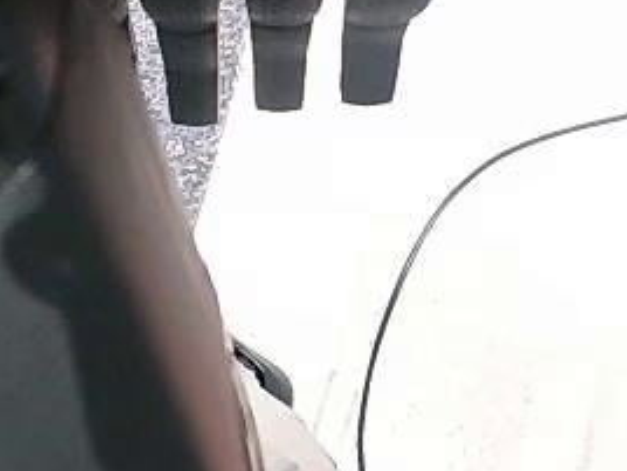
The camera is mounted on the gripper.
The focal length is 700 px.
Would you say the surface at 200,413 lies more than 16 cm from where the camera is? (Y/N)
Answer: N.
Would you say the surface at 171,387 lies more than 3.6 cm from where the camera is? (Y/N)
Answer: Y.
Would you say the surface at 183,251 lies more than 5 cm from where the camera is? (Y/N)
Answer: Y.
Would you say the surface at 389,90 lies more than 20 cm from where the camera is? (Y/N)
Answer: N.
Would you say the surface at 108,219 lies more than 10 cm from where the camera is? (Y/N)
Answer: N.
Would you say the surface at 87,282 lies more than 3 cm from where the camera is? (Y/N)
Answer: Y.
